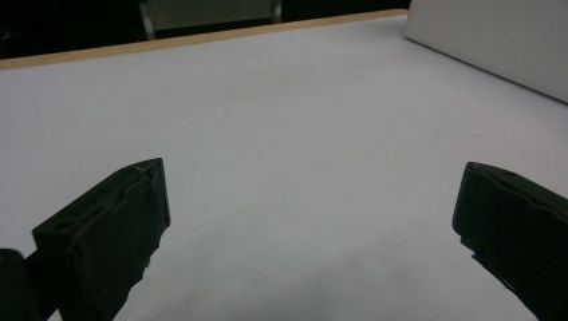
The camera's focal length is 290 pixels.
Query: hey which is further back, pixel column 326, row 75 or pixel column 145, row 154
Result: pixel column 326, row 75
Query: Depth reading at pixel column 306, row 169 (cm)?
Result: ~21.6 cm
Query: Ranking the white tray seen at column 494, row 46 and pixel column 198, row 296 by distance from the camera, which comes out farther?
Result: the white tray seen at column 494, row 46
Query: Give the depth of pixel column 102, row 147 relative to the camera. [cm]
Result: ~22.3 cm
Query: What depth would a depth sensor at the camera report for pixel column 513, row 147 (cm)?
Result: ~24.9 cm
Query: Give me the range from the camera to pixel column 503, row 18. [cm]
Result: ~32.9 cm
